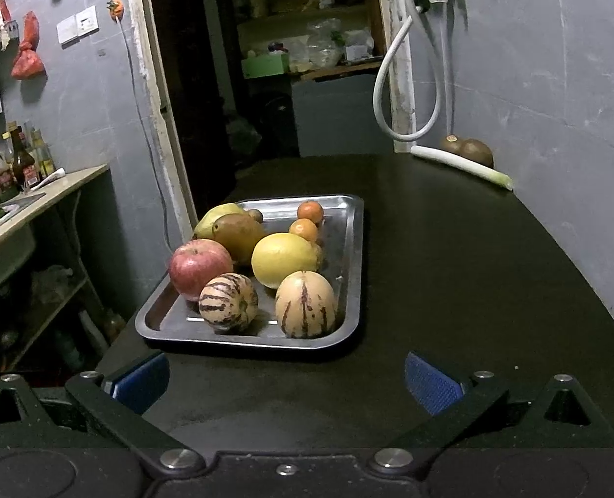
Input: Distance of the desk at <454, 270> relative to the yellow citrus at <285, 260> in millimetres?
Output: around 177 mm
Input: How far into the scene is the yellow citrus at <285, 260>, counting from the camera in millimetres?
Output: around 334 mm
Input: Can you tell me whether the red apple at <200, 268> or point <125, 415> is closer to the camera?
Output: point <125, 415>
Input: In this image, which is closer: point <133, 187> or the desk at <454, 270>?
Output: the desk at <454, 270>
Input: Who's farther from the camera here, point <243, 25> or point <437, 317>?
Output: point <243, 25>
